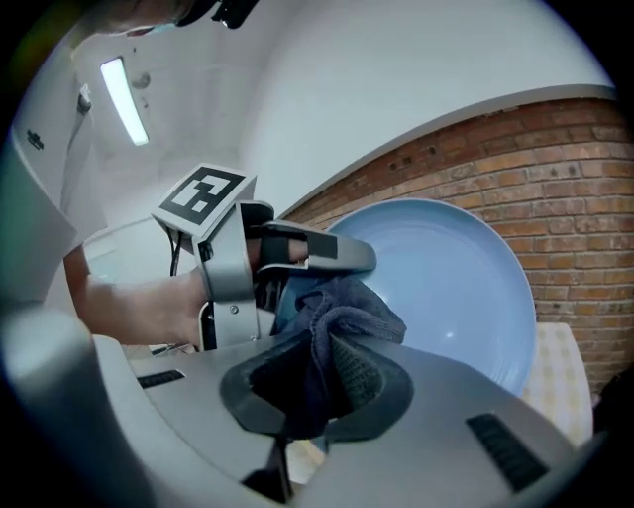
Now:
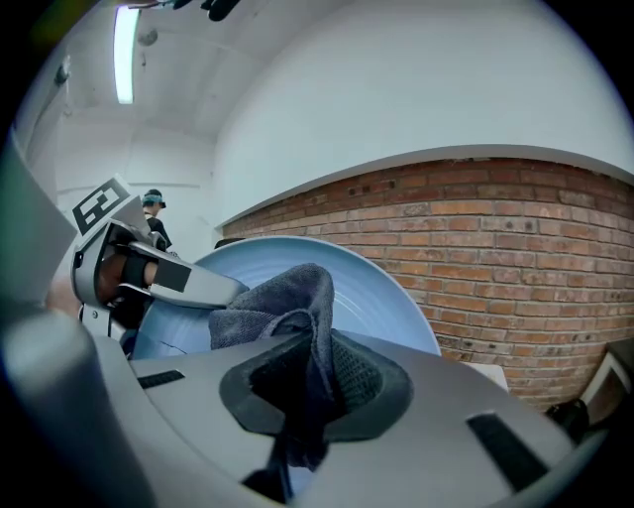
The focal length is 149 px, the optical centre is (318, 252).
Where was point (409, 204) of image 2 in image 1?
[455, 167]
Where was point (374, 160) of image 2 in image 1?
[411, 129]
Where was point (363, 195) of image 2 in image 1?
[405, 168]
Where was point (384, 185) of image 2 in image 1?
[425, 152]
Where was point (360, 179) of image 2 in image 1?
[398, 151]
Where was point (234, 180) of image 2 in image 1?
[268, 185]
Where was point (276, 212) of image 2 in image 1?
[317, 205]
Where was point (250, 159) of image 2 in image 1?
[279, 161]
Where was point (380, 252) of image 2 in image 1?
hidden
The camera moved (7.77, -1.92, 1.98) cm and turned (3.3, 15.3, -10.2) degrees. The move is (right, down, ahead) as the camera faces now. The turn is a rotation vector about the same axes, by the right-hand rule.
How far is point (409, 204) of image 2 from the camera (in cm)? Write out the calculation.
Same point in image 1: (455, 167)
Lens distortion: too large to triangulate
Estimated depth ≈ 54.7 cm
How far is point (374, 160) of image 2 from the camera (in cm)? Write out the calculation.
Same point in image 1: (411, 129)
Lens distortion: too large to triangulate
Estimated depth ≈ 49.7 cm
